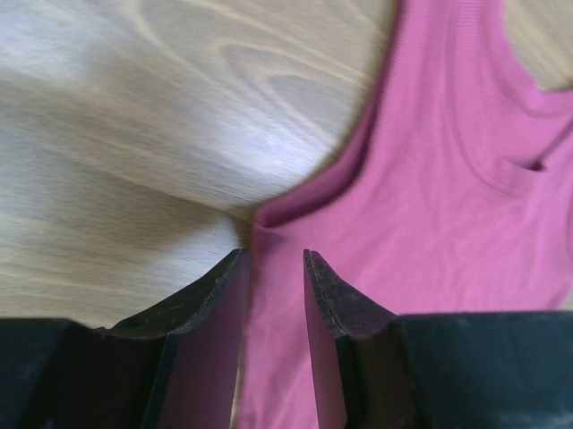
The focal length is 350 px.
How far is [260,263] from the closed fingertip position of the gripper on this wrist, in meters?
0.035

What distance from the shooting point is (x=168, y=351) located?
5.2cm

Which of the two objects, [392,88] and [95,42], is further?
[392,88]

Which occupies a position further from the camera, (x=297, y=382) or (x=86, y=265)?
(x=297, y=382)

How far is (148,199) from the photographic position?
149 millimetres

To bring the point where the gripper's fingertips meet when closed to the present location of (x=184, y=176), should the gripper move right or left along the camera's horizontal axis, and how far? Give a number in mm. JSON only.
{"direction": "left", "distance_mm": 40}

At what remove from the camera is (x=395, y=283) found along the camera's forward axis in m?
0.238

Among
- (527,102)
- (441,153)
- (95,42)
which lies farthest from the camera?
(527,102)

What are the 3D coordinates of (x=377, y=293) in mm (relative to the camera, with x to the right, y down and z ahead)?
(59, 49, 232)

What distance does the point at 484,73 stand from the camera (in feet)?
0.710

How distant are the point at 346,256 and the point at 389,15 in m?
0.131

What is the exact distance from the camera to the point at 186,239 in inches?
6.38

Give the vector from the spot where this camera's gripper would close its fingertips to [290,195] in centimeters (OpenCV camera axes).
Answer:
(0.7, -2.9, 3.0)

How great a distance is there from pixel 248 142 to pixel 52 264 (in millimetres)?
96

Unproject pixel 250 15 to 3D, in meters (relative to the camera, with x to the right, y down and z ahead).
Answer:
(-0.016, -0.085, 0.145)

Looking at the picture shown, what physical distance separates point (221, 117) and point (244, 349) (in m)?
0.126

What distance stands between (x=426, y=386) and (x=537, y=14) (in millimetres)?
283

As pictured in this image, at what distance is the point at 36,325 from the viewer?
3.4 cm

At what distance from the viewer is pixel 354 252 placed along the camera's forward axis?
0.212 metres

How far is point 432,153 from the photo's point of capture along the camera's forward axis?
217 mm

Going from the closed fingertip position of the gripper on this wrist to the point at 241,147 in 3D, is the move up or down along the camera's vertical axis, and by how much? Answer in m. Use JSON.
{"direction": "up", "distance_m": 0.050}

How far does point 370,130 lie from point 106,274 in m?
0.148

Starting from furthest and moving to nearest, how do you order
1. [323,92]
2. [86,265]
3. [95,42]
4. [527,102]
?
1. [527,102]
2. [323,92]
3. [86,265]
4. [95,42]

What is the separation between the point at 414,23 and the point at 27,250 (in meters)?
0.209

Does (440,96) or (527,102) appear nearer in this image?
(440,96)

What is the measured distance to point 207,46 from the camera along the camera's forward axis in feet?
0.464

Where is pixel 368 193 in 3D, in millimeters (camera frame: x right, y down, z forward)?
(46, -15, 203)
